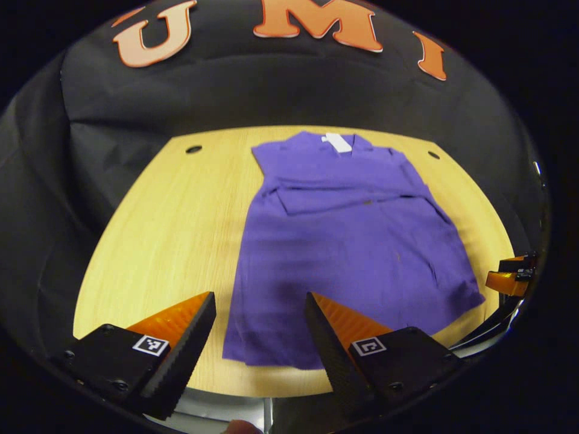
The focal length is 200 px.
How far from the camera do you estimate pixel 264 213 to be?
0.928 feet

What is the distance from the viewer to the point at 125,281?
0.20 m

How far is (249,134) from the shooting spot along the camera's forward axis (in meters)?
0.51

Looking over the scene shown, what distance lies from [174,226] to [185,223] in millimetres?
20

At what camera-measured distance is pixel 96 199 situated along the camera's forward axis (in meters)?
0.50

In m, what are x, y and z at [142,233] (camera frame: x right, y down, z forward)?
(-0.254, 0.032, 0.263)

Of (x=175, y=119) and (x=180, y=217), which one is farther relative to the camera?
(x=175, y=119)

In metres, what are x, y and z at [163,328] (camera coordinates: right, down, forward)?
(-0.064, 0.068, 0.069)

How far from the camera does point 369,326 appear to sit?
0.289ft

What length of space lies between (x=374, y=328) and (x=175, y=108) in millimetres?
766

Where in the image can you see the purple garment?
(348,242)

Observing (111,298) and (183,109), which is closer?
(111,298)

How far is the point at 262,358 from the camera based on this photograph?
0.14 m

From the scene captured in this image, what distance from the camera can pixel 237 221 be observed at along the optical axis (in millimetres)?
285

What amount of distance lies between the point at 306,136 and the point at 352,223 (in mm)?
327

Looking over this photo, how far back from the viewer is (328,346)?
0.08 m

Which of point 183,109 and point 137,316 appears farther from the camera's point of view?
point 183,109

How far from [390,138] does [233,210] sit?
22.18 inches
